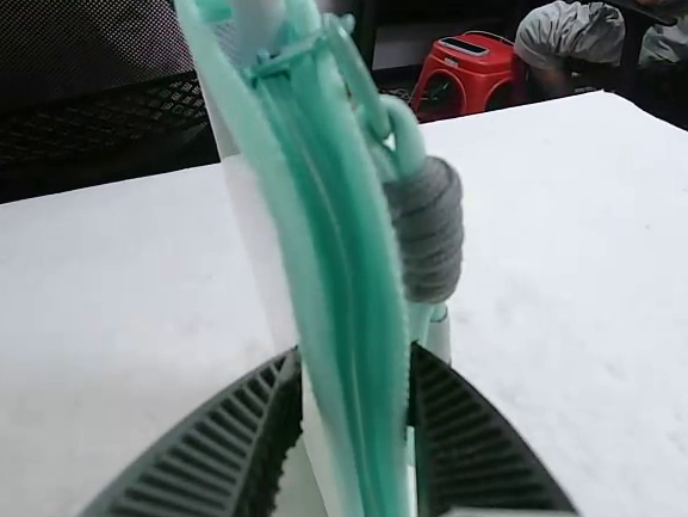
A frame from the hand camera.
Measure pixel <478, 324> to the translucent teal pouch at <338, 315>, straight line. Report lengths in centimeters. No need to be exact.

26 centimetres

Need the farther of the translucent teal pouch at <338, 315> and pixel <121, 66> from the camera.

pixel <121, 66>

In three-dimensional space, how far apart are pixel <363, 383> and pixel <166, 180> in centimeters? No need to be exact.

40 centimetres

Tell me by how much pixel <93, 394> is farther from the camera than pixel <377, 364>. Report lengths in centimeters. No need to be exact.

18 centimetres

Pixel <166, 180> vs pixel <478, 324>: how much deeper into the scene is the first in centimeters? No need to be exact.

11 centimetres

